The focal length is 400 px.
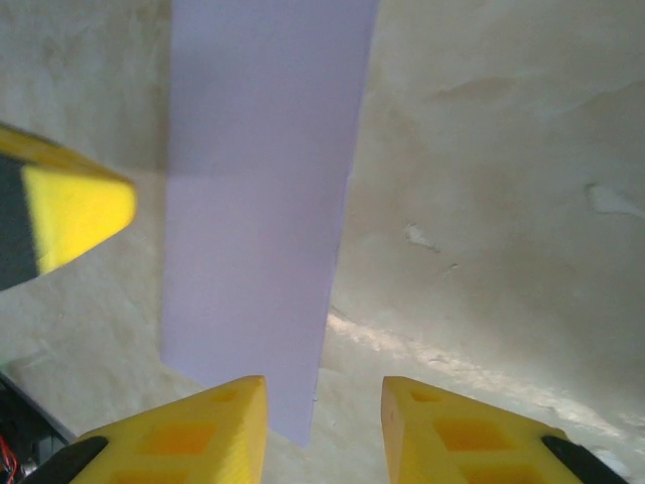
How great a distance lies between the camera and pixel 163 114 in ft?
0.625

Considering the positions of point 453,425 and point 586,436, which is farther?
point 586,436

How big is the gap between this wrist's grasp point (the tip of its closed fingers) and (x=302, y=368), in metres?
0.073

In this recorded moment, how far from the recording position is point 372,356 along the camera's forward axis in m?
0.145

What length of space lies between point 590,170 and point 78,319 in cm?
29.3

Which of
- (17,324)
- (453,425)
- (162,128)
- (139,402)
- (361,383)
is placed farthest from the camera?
(17,324)

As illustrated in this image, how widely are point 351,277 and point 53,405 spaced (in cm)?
28.9

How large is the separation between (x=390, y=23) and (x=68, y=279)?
0.255 meters

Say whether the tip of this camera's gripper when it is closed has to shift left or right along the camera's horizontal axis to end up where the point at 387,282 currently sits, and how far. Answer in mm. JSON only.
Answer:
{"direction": "right", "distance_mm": 22}

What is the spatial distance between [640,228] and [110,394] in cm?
28.5

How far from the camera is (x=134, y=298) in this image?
0.735ft

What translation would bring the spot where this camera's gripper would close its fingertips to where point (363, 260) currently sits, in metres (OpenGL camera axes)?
(0.014, 0.030, -0.049)

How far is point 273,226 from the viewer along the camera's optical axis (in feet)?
0.533

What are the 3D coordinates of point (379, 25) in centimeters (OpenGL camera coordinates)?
(1.8, 7.2, -12.8)

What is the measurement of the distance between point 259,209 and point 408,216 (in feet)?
0.213

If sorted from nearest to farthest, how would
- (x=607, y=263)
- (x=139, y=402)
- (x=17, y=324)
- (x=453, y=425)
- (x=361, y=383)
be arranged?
(x=453, y=425), (x=607, y=263), (x=361, y=383), (x=139, y=402), (x=17, y=324)

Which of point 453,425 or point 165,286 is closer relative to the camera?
point 453,425

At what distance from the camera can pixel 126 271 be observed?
225 mm

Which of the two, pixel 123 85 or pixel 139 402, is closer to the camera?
pixel 123 85

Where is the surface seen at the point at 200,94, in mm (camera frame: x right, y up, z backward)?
(-54, 68, -175)

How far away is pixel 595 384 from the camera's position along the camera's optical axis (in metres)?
0.108

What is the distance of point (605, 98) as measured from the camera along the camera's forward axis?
0.325 feet

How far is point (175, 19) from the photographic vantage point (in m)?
0.178

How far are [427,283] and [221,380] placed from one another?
11.7 centimetres

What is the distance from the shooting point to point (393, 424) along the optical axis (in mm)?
80

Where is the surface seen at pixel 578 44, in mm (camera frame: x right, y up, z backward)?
(66, 52, -101)

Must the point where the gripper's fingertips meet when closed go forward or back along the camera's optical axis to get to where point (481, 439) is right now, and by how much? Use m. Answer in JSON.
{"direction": "back", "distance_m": 0.025}
